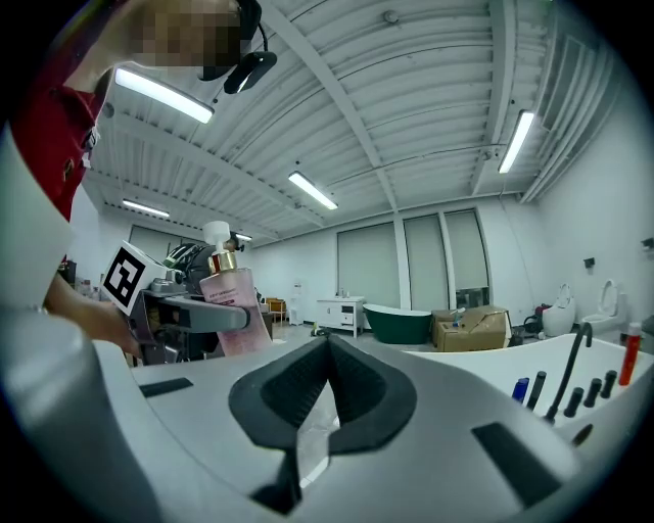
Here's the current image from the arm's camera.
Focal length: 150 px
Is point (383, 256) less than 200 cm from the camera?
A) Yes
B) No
B
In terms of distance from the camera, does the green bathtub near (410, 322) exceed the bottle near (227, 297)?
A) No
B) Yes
B
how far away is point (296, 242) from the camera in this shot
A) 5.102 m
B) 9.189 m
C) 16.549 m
A
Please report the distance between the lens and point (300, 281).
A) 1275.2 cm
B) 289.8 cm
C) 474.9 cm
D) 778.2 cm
C
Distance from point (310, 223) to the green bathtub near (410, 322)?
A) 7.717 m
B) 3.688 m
B
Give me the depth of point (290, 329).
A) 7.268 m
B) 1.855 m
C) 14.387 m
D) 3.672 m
D
